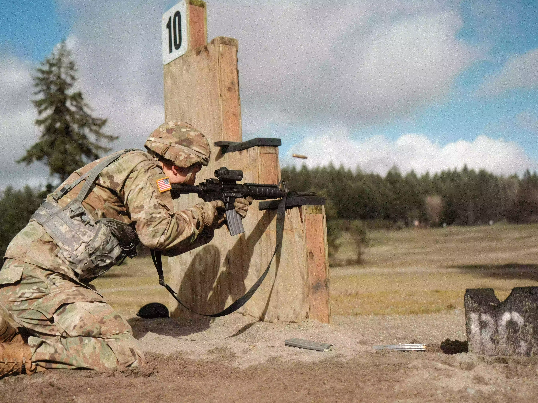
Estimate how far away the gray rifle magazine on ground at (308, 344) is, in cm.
385.9
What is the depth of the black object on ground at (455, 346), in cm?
374.6
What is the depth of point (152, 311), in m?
5.895
